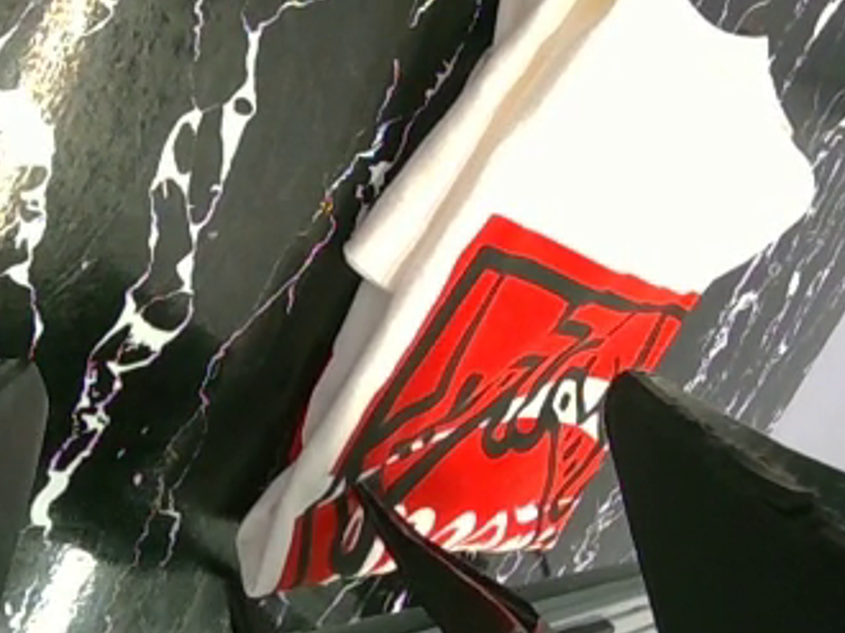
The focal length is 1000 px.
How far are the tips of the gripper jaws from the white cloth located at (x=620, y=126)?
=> 20.9 centimeters
